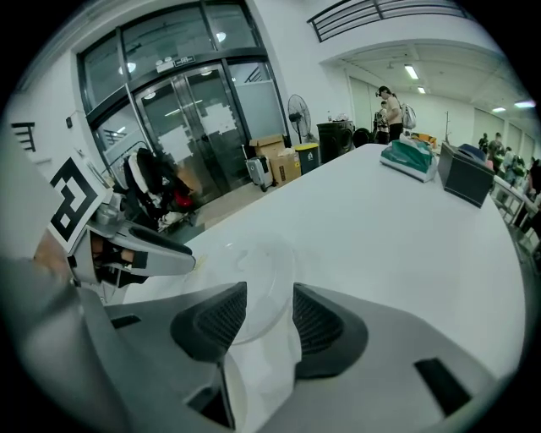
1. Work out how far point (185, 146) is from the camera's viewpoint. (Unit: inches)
69.5
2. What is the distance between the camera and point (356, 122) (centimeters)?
282.9
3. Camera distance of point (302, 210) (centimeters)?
24.3
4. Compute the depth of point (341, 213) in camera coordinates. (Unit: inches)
8.1
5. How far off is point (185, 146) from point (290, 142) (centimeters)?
211.0
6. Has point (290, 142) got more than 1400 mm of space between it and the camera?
yep
